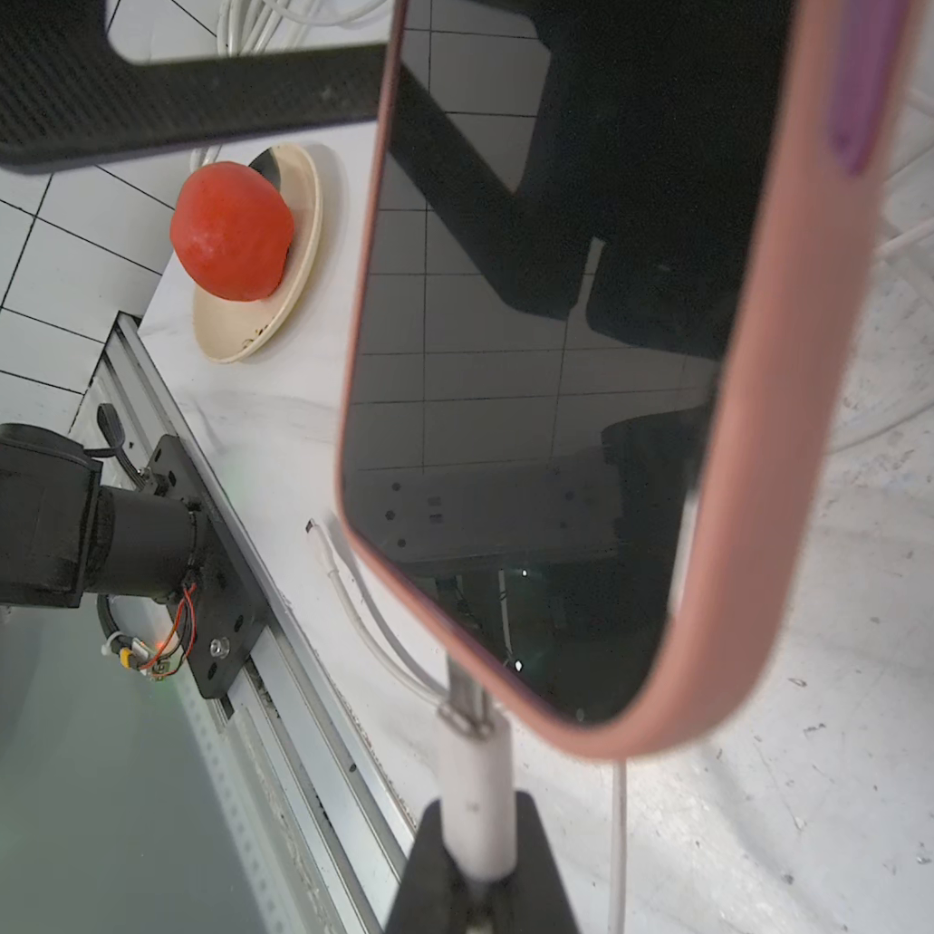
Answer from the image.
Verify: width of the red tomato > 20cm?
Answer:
no
